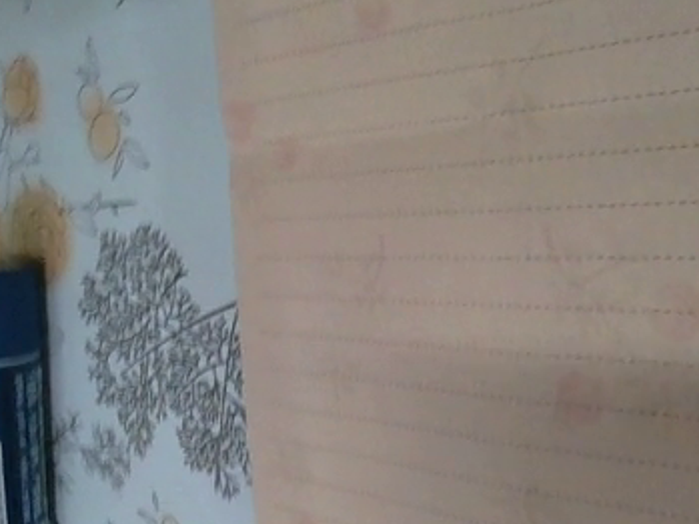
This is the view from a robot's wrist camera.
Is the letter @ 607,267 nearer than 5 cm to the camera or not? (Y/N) N.
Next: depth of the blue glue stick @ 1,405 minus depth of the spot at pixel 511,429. 7.2 cm.
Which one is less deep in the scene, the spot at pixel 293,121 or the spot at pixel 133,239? The spot at pixel 293,121.
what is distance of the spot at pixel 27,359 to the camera 21.3 cm.
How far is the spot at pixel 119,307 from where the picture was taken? 20.1 cm.
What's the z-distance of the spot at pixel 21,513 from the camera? 21.6 cm.
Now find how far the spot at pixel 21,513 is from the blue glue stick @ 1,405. 3.4 cm.
